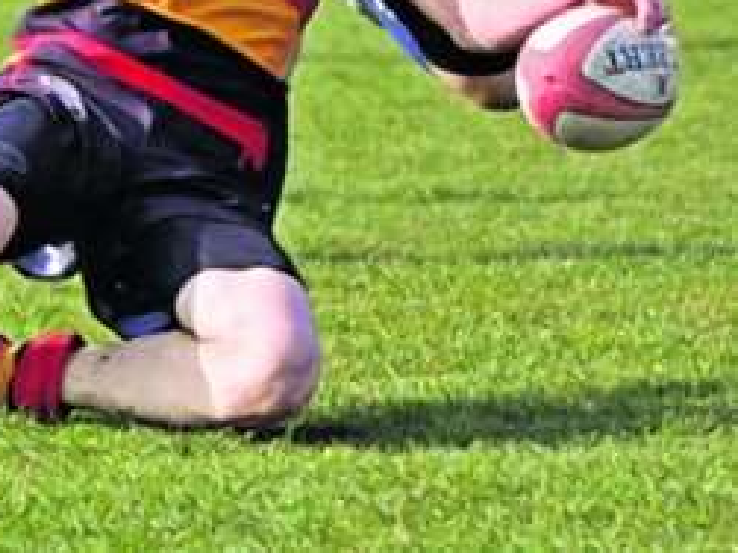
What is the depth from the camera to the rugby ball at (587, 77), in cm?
1157.8
